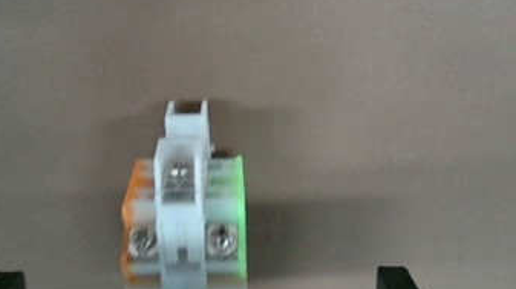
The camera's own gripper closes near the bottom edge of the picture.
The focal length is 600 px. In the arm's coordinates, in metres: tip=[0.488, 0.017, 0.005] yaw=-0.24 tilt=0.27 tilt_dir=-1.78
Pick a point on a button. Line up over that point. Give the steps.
Button: pixel (182, 251)
Going straight down, the gripper lands at: (204, 282)
Error right in the image ~ -0.004 m
Error up in the image ~ 0.025 m
Image right, in the arm's axes = (cos(yaw), sin(yaw)) = (cos(-0.24), sin(-0.24)) = (0.971, -0.238)
Image up, in the arm's axes = (-sin(yaw), cos(yaw)) = (0.238, 0.971)
Move = error right * image right + error up * image up = -0.004 * (0.971, -0.238) + 0.025 * (0.238, 0.971) = (0.002, 0.025) m
Target = tip + move = (0.488, 0.017) + (0.002, 0.025) = (0.490, 0.042) m
Length of the move = sqrt(0.002**2 + 0.025**2) = 0.025 m
Lined up before moving (within 0.02 m)? 0.025 >= 0.02, so no
